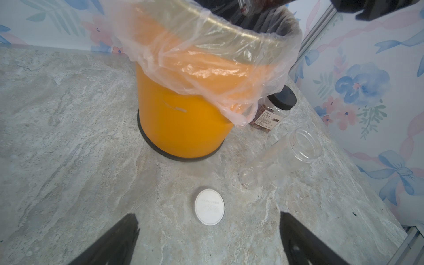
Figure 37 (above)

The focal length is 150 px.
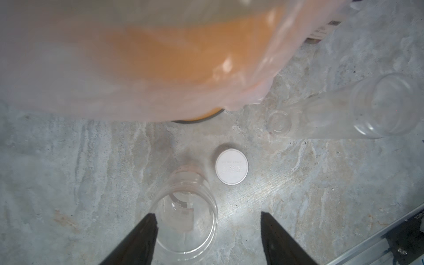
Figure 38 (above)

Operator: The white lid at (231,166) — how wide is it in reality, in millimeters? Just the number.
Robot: 63
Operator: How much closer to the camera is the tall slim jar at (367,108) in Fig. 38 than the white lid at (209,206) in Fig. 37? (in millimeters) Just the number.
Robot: 163
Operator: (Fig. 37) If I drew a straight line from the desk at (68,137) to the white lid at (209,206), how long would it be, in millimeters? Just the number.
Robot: 301
